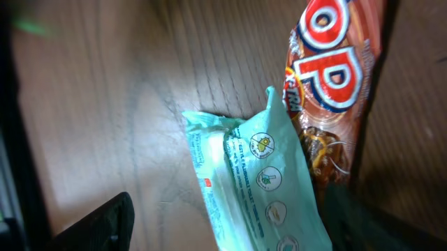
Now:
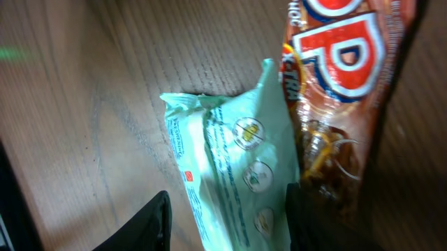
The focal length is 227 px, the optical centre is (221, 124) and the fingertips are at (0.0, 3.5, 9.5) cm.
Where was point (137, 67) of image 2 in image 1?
[188, 55]
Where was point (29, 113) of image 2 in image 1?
[60, 88]
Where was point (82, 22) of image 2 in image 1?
[136, 9]
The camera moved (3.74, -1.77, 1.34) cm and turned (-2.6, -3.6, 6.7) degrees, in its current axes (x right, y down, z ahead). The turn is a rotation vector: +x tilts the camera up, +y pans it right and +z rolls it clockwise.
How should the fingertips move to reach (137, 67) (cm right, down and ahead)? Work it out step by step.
In image 1: (188, 55)
Lens distortion: small
With the camera's turn undone = (188, 55) rotated by (2.6, 3.6, -6.7) degrees = (194, 48)
Disparity in x = 194 - 137 = 57 px
Pixels from centre = 194 - 221 = -27 px
Depth = (focal length × move right - pixels from centre × move ahead) / disparity = (227 × 3.74 - (-27) × 1.34) / 57 = (848.98 - (-36.18)) / 57 = 885.16 / 57 = 15.5 cm
Right of the camera = (x - centre x) × depth / focal length = (137 - 221) × 15.5 / 227 = -5.7 cm
Down from the camera = (y - centre y) × depth / focal length = (67 - 124) × 15.5 / 227 = -3.9 cm
Offset = (right, down, depth) - fingertips = (-5.7, -3.9, 15.5) - (0.0, 3.5, 9.5) = (-5.7, -7.4, 6.0) cm
Between the fingers? no
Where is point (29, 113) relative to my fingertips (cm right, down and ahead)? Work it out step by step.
In image 1: (60, 88)
Lens distortion: small
With the camera's turn undone = (60, 88) rotated by (2.6, 3.6, -6.7) degrees = (76, 97)
Disparity in x = 76 - 29 = 47 px
Pixels from centre = 76 - 221 = -145 px
Depth = (focal length × move right - pixels from centre × move ahead) / disparity = (227 × 3.74 - (-145) × 1.34) / 47 = (848.98 - (-194.3)) / 47 = 1043.28 / 47 = 22.2 cm
Right of the camera ≈ -19.0 cm
Down from the camera ≈ -1.1 cm
Offset = (right, down, depth) - fingertips = (-19.0, -1.1, 22.2) - (0.0, 3.5, 9.5) = (-19.0, -4.6, 12.7) cm
Between the fingers? no
